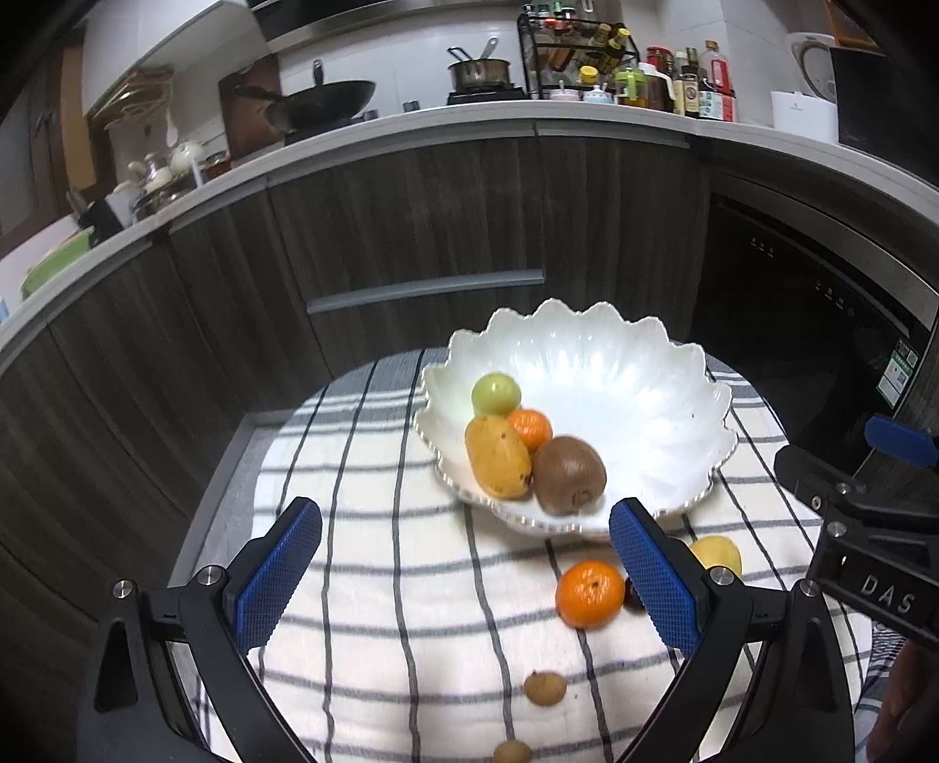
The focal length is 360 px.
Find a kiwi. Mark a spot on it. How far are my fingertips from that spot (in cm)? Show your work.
Where the fingertips would meet: pixel (464, 493), depth ≈ 13.1 cm
Kiwi: pixel (568, 470), depth ≈ 25.1 cm
Forward = object depth − fingertip depth = 25.1 − 13.1 = 12.0 cm
Right of the fingertips ≈ 7.5 cm
Down from the fingertips ≈ 1.7 cm
Total distance = √(forward² + right² + down²) = √(12.0² + 7.5² + 1.7²) = 14.3 cm
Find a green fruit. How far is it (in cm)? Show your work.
Location: (497, 395)
Edges: (472, 393), (520, 395)
Size in pixels = √((520 − 472)² + (395 − 393)²) = 48 px
True size ≈ 4.6 cm
Depth = focal length × true size / size in pixels = 360 × 4.6 / 48 = 34.5 cm
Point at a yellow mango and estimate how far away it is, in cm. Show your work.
Location: (500, 459)
Edges: (487, 415), (511, 498)
Size in pixels = √((511 − 487)² + (498 − 415)²) = 86 px
True size ≈ 6.8 cm
Depth = focal length × true size / size in pixels = 360 × 6.8 / 86 = 28.5 cm
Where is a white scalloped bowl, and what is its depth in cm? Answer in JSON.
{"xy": [611, 382], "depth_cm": 37.6}
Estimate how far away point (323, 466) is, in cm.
34.9
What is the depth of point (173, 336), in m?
0.739
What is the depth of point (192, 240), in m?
0.671
